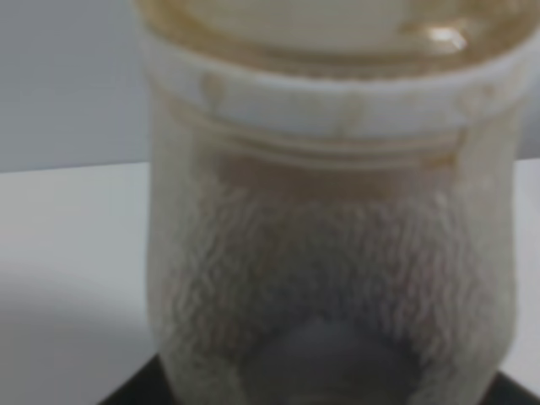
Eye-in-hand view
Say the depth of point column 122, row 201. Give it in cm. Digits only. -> 24.4
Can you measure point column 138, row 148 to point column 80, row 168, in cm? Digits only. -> 3.0
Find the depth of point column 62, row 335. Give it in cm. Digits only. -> 17.9
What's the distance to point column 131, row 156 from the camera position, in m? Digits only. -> 0.269
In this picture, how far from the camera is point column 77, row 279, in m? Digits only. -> 0.200
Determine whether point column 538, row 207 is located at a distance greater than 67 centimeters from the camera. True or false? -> False
